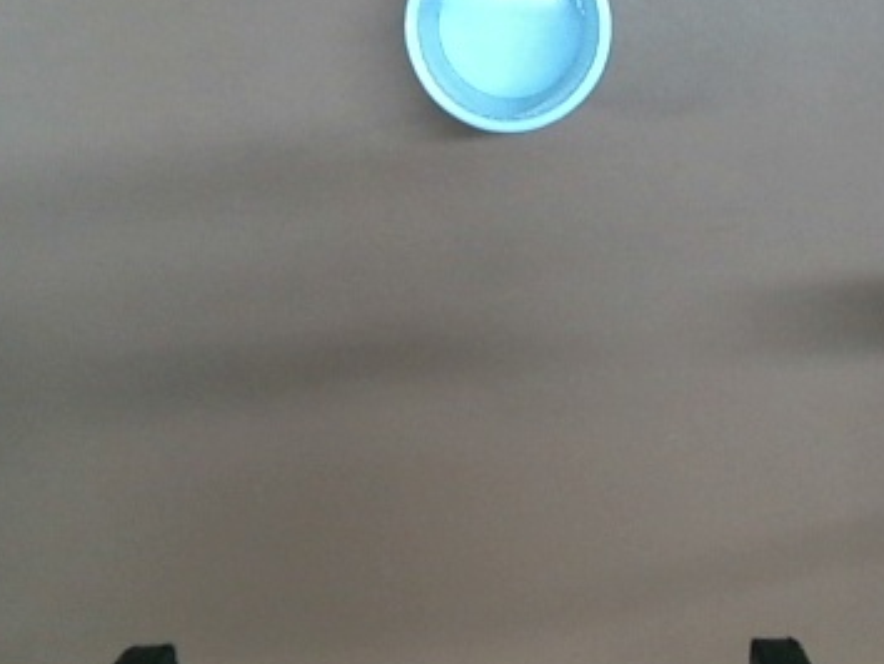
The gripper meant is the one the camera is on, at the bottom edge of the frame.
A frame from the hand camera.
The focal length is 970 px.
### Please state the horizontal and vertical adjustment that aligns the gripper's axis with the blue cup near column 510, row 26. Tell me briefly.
You'd move 0.2 inches right and 6.5 inches up.

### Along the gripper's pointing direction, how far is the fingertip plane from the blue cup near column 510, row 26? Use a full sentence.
Along the tool axis, the blue cup near column 510, row 26 sits beyond the tool tip by 14.3 inches.

